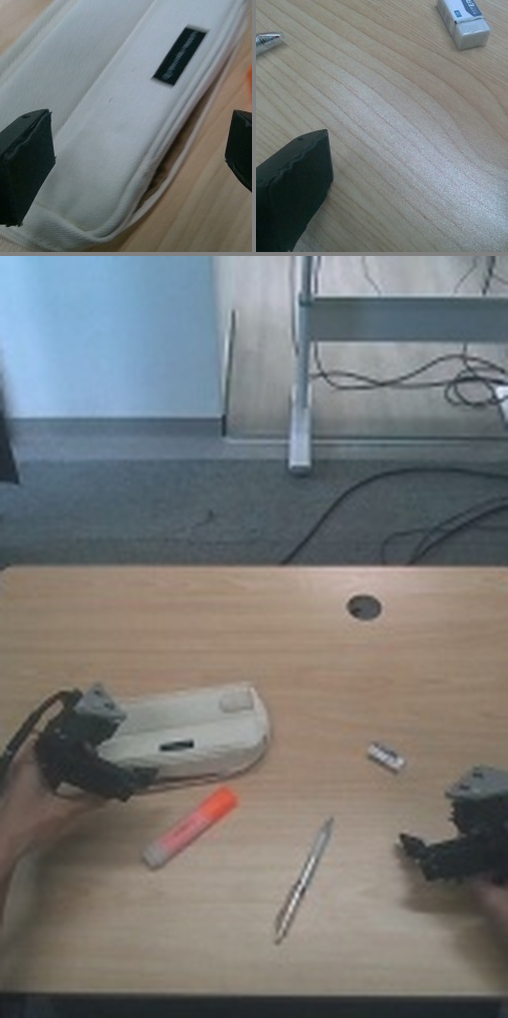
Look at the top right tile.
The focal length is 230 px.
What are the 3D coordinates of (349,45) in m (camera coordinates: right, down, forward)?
(-0.018, -0.047, 0.138)

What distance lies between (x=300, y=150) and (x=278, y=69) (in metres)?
0.080

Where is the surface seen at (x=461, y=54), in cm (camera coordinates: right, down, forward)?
(4.5, -4.1, 12.5)

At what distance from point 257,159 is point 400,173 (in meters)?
0.065

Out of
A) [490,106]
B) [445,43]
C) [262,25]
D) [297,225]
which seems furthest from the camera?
[262,25]

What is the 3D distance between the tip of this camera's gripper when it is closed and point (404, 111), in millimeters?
20

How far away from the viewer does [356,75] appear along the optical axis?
12.7cm

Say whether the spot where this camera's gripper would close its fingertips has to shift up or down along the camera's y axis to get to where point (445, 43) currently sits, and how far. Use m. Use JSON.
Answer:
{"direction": "up", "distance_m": 0.055}

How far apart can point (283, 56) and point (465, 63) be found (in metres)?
0.104

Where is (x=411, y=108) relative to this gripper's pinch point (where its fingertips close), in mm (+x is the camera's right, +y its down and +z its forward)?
(-11, -15, 3)

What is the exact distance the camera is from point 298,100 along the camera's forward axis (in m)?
0.124

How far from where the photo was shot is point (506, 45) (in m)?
0.123

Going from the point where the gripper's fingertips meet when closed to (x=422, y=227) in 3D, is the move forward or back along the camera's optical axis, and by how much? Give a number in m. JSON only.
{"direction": "back", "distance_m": 0.022}

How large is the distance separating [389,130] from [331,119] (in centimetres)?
3.0

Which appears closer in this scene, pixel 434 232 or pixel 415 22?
pixel 434 232

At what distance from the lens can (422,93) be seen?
0.116 m

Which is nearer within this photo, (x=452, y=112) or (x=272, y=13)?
(x=452, y=112)

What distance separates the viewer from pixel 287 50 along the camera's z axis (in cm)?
14.2

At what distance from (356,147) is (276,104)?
0.162 feet

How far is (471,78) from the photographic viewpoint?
0.382ft

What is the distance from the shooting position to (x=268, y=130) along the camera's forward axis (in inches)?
4.66

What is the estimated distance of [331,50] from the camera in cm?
13.8

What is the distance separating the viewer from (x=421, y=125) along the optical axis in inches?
4.26

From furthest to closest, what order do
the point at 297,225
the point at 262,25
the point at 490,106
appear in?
1. the point at 262,25
2. the point at 490,106
3. the point at 297,225

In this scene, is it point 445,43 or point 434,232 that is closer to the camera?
point 434,232

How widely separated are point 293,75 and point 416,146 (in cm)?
7.8

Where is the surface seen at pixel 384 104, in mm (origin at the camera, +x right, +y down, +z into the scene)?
(2, -11, 116)
